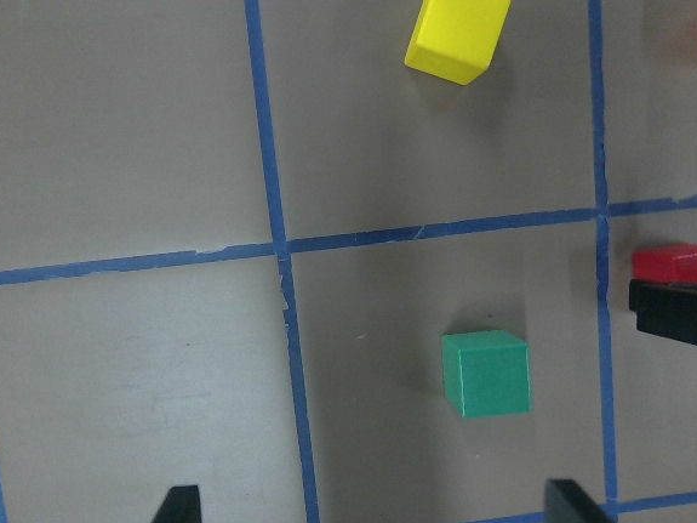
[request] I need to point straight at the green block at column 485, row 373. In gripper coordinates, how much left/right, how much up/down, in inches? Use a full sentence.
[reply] It's 3.7 in to the right and 0.8 in down in the gripper's frame.
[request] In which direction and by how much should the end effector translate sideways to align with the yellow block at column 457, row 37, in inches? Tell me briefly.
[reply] I'd say 2.7 in to the right.
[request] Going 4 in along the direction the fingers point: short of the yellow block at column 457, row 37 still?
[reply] yes
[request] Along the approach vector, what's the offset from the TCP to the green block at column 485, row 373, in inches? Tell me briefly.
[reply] Around 8.7 in forward.
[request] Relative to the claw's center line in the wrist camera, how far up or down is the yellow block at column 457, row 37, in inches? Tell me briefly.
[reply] Offset is 7.7 in up.
